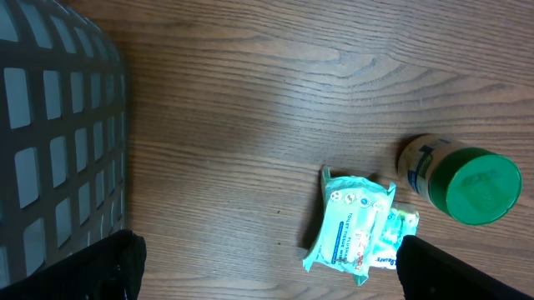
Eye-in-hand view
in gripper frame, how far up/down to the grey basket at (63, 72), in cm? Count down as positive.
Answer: -5
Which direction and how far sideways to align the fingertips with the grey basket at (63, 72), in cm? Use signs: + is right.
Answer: -10
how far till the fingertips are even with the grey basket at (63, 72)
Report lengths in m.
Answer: 0.07
